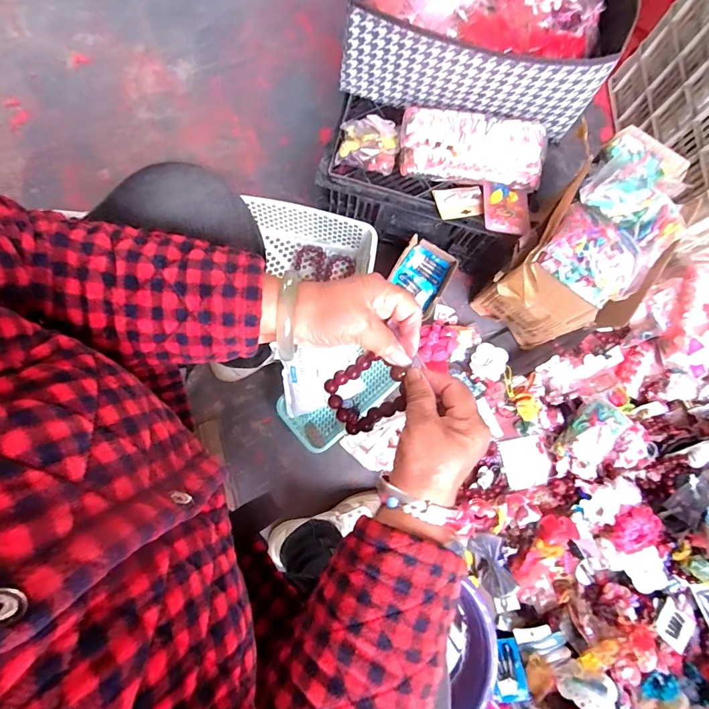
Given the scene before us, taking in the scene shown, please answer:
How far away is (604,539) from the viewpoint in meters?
0.768

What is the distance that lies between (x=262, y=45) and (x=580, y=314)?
0.918 m

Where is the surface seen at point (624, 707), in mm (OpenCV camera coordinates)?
(452, 593, 668)

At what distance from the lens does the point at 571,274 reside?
2.016ft

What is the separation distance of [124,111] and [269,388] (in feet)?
2.355

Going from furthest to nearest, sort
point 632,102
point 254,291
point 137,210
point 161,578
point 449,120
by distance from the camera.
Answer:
point 632,102 > point 449,120 > point 137,210 > point 254,291 > point 161,578

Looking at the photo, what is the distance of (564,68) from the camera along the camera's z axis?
0.550 meters

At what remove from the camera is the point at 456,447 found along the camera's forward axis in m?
0.284

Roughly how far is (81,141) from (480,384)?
1.059 meters

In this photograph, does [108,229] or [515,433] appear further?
[515,433]

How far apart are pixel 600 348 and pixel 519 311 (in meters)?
0.270

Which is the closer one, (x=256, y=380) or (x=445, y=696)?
(x=445, y=696)

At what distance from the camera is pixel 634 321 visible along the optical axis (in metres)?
0.847

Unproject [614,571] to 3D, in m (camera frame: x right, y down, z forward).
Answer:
(0.502, 0.419, 0.770)

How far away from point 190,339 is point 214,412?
0.509 m

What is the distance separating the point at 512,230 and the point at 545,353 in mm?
289

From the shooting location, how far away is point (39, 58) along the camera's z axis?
0.922m

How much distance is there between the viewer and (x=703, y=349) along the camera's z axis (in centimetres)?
78.1

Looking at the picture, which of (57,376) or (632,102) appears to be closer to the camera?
(57,376)

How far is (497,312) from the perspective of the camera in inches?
31.58

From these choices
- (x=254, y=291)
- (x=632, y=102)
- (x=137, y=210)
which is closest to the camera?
(x=254, y=291)

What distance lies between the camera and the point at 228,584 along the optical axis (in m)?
0.251

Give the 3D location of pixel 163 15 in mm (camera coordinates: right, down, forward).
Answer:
(-464, -827, 971)
